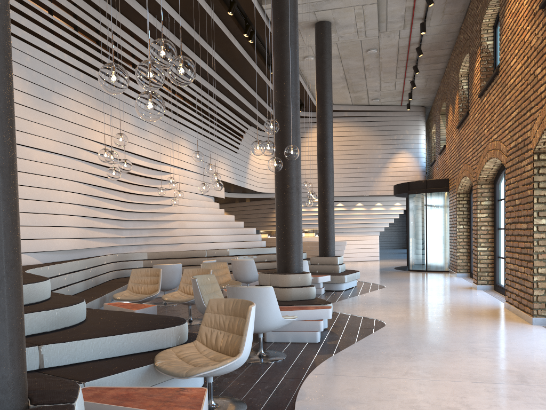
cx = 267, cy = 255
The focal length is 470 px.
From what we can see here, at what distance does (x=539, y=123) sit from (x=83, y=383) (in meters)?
5.82

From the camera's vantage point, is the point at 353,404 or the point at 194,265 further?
the point at 194,265

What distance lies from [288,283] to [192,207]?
19.3ft

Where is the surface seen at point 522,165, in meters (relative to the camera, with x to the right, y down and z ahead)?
(3.50, -1.24, 6.45)

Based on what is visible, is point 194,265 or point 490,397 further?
point 194,265

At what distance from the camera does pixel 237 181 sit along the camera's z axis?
608 inches

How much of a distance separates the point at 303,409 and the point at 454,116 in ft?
38.0

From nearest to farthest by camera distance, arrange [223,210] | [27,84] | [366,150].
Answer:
1. [27,84]
2. [223,210]
3. [366,150]

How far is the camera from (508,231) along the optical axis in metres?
7.24

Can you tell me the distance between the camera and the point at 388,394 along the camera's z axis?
11.8 feet

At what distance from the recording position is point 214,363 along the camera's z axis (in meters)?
3.30

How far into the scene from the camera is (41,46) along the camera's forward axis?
6681 mm

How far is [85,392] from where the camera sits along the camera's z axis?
107 inches

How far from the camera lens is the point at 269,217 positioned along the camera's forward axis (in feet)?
66.2

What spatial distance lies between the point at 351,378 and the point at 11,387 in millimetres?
3058

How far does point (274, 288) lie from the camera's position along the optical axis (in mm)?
6371

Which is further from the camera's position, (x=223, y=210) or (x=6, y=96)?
(x=223, y=210)

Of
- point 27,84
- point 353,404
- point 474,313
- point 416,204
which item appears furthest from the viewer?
point 416,204

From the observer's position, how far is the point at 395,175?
18.6m

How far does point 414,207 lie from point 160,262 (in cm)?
804

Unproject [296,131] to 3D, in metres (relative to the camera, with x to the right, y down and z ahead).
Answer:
(0.39, -1.71, 6.46)

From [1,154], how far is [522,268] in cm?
672

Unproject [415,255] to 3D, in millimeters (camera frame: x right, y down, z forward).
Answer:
(4562, 2, 14535)
